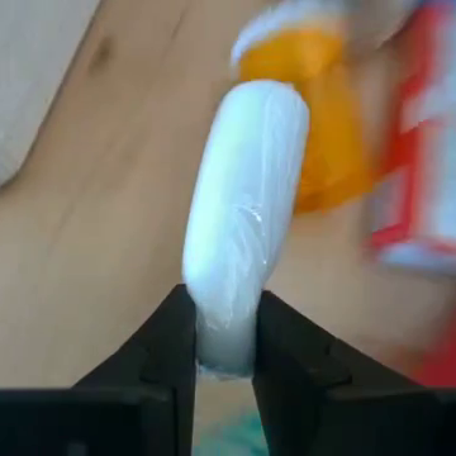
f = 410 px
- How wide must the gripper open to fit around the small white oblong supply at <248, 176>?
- Approximately 2.3 cm
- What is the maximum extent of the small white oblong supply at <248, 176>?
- Approximately 7.3 cm
